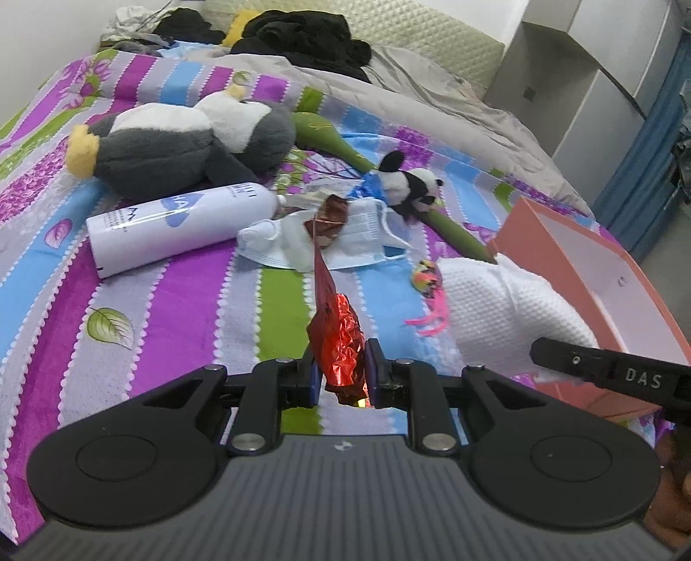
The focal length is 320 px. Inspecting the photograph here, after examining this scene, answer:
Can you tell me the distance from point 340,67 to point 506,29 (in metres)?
1.59

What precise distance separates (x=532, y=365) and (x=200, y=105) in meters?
0.46

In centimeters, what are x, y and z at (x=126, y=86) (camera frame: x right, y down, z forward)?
(-47.0, -39.8, 48.9)

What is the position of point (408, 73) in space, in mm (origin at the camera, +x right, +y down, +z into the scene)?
(216, -677, 937)

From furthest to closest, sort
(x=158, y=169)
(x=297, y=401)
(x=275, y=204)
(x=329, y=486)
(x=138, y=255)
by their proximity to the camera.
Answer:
(x=275, y=204)
(x=158, y=169)
(x=138, y=255)
(x=297, y=401)
(x=329, y=486)

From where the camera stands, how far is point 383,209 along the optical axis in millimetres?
365

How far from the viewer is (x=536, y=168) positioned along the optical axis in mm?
841

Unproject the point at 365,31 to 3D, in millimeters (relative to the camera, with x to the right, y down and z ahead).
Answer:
(117, -1371, 1466)

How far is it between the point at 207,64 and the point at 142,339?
2.076 feet

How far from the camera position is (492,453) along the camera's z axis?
51mm

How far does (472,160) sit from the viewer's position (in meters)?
0.68

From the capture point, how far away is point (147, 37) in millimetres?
1011

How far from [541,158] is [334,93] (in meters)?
0.85

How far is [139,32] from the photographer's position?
1.01 meters

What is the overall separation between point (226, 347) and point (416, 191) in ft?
1.06

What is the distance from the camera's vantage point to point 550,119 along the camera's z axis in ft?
5.41

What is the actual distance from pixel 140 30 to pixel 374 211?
5.518 ft

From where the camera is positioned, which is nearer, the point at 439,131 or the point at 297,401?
the point at 297,401

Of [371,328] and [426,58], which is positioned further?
[426,58]

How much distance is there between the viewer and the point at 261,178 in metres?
0.42

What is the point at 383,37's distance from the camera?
149.2 centimetres

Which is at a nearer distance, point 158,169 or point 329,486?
point 329,486

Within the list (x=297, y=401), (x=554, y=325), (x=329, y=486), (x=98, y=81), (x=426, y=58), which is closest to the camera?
(x=329, y=486)
